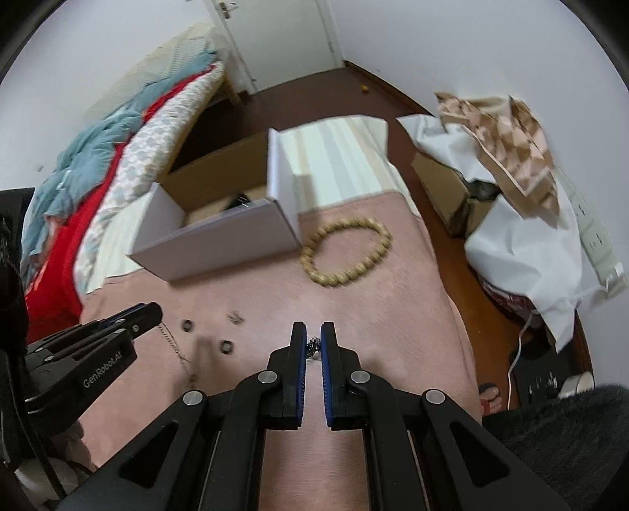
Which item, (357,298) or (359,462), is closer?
(359,462)

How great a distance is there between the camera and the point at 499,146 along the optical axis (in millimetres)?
446

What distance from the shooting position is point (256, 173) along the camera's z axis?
0.282m

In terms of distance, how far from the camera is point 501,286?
44.2 cm

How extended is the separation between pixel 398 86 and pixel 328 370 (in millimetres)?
1542

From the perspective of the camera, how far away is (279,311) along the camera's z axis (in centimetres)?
20.9

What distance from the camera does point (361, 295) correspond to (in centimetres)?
19.7

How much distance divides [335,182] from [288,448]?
27.2cm

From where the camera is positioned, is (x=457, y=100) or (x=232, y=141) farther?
(x=232, y=141)

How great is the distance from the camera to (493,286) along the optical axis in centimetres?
47.6

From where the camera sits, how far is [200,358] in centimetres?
20.5

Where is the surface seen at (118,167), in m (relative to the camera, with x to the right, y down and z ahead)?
(-0.605, -0.309, 0.527)

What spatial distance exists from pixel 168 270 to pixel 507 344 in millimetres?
750

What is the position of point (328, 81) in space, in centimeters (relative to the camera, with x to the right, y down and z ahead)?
(12.2, -147.7, 152.3)

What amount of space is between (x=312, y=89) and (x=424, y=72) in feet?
3.442

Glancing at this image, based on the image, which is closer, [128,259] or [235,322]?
[235,322]

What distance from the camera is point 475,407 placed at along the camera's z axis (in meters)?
0.133
